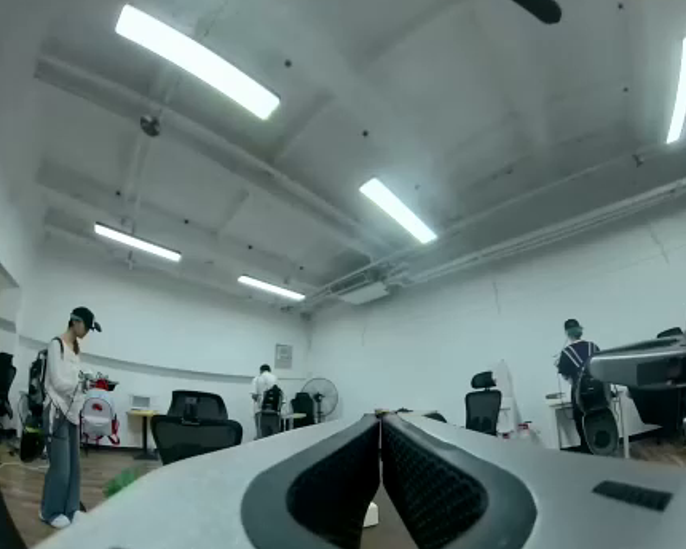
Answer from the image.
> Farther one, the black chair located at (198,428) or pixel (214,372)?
The more distant is pixel (214,372).
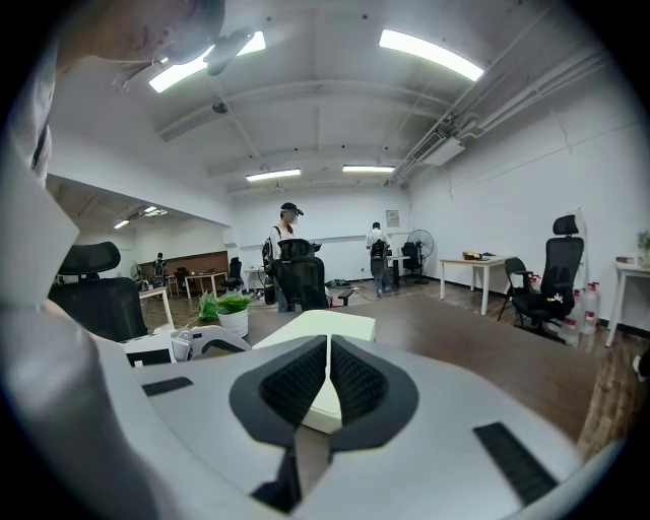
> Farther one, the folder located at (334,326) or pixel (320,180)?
The more distant is pixel (320,180).
